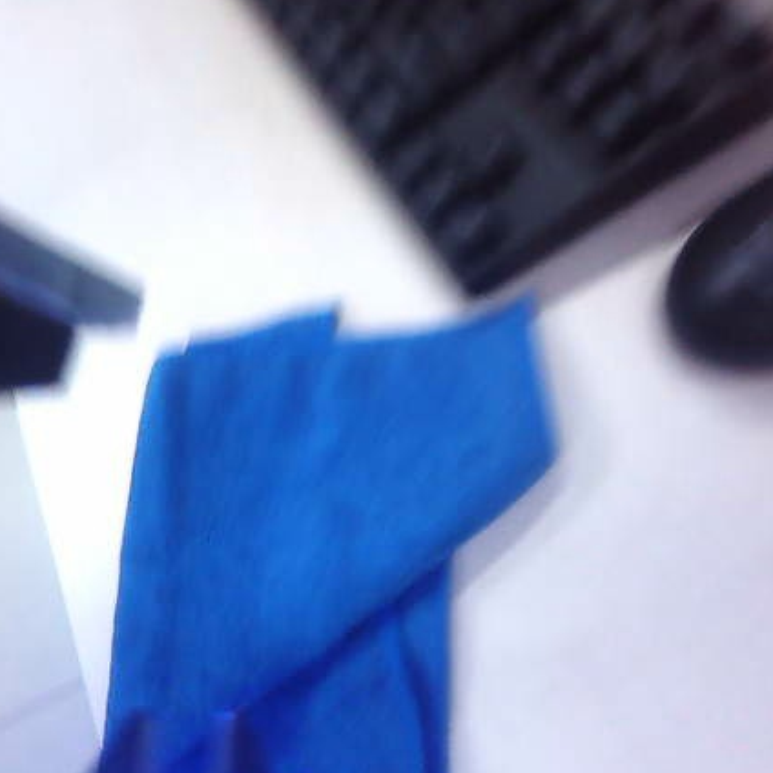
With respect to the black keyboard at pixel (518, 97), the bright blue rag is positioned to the left in the frame.
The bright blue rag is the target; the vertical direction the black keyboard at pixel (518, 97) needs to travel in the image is down.
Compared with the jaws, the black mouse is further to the right in the image.
